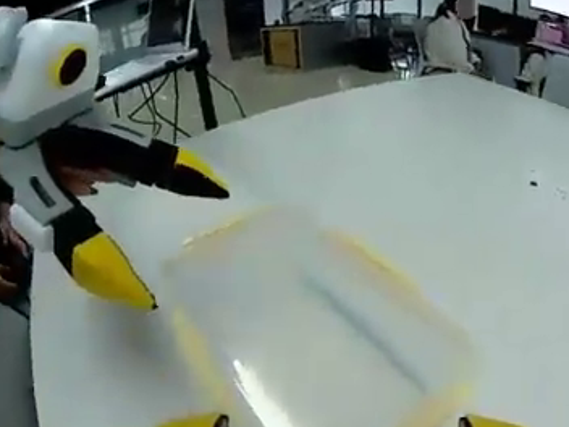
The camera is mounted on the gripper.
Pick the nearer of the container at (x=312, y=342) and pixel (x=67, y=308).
container at (x=312, y=342)
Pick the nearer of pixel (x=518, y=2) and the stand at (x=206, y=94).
stand at (x=206, y=94)
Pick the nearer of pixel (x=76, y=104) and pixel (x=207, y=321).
pixel (x=76, y=104)
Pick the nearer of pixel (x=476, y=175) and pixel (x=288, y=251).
pixel (x=288, y=251)
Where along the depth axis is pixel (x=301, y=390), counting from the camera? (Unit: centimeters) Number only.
19.4
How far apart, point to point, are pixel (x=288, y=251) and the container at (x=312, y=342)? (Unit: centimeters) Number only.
10.1
